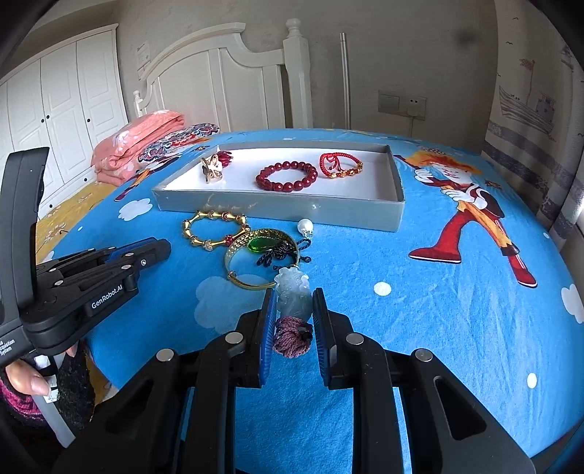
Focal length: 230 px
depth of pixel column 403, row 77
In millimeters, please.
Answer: 551
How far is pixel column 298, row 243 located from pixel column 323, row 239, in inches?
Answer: 0.9
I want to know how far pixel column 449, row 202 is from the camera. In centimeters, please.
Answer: 22.5
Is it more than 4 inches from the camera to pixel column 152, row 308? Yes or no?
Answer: Yes.
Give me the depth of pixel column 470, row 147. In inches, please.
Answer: 22.1
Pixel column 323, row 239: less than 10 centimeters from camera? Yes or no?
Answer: No.
